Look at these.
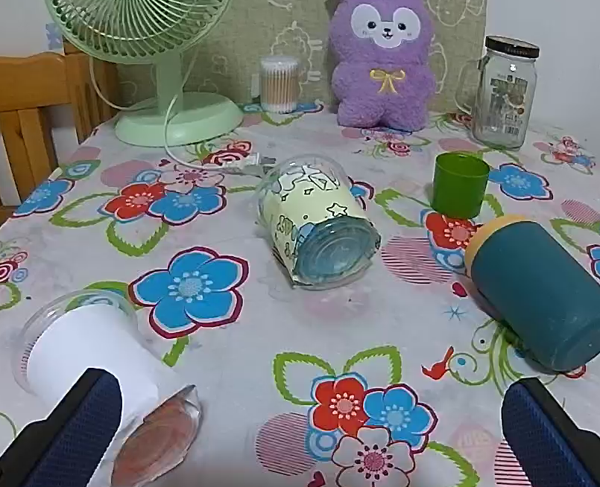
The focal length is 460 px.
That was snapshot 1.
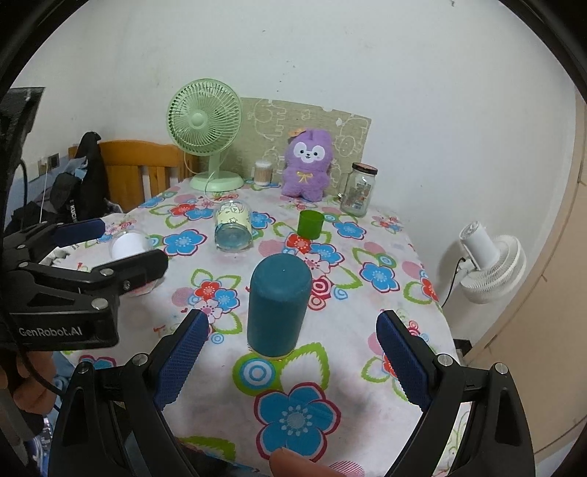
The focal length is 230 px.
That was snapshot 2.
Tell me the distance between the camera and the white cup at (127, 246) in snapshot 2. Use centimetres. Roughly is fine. That's 25 cm.
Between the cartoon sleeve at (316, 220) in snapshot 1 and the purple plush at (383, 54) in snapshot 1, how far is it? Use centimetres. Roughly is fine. approx 36 cm
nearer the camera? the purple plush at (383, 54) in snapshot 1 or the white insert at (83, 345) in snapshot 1 The nearer one is the white insert.
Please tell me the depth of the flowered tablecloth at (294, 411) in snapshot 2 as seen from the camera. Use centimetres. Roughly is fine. 18 cm or so.
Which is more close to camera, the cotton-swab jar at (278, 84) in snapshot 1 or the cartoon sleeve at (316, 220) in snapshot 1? The cartoon sleeve, it seems.
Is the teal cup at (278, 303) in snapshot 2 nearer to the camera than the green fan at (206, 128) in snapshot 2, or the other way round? Pretty sure it's the teal cup.
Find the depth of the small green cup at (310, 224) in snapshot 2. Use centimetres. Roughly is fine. It's roughly 45 cm from the lens.
